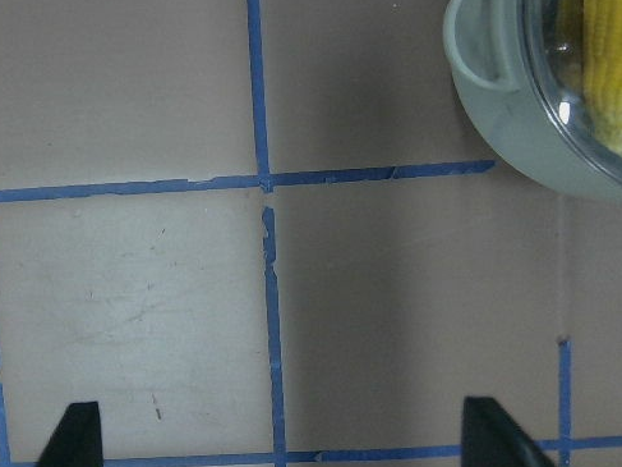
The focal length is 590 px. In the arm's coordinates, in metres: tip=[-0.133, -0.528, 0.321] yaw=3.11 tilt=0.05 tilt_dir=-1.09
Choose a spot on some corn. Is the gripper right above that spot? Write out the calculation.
Corn: at (608, 64)
Going straight down, the gripper lands at: (259, 242)
Error right in the image ≈ 0.226 m
Error up in the image ≈ 0.125 m
Image right, in the arm's axes = (cos(yaw), sin(yaw)) = (cos(3.11), sin(3.11)) = (-1.000, 0.032)
Image up, in the arm's axes = (-sin(yaw), cos(yaw)) = (-0.032, -1.000)
Move = error right * image right + error up * image up = 0.226 * (-1.000, 0.032) + 0.125 * (-0.032, -1.000) = (-0.230, -0.118) m
New position = tip + move = (-0.133, -0.528) + (-0.230, -0.118) = (-0.363, -0.646) m
Distance to move = sqrt((-0.230)^2 + (-0.118)^2) = 0.259 m
Lined up (within 0.02 m)? 0.259 >= 0.02, so no
